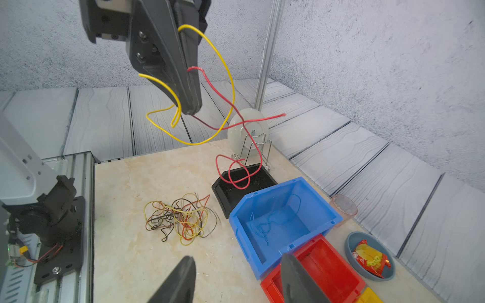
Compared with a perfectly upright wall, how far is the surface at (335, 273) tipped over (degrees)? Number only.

4

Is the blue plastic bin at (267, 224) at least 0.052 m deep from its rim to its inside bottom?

Yes

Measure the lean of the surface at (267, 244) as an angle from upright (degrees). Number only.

89

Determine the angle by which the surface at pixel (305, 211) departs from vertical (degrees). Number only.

5

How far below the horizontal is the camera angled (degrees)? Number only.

36

